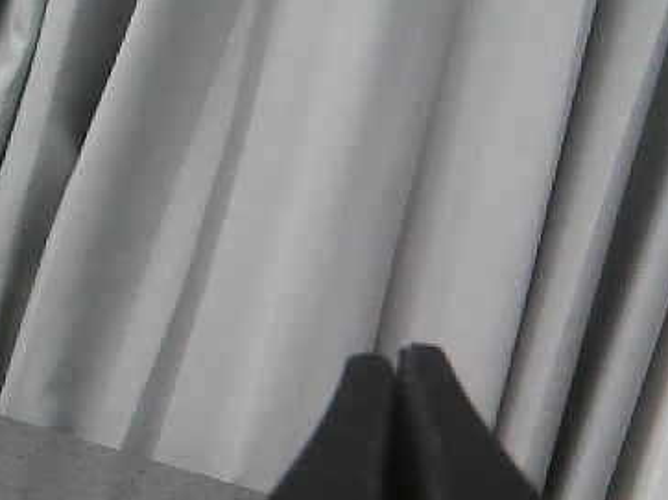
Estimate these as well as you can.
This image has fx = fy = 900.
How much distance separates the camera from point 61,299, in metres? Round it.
Depth: 0.76 m.
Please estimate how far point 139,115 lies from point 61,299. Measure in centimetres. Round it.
Best guess: 16 cm.
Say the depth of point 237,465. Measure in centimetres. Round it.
Approximately 79 cm.
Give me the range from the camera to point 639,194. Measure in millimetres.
Maybe 750 mm.
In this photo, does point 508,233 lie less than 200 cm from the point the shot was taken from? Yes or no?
yes
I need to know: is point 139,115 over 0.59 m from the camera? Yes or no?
yes
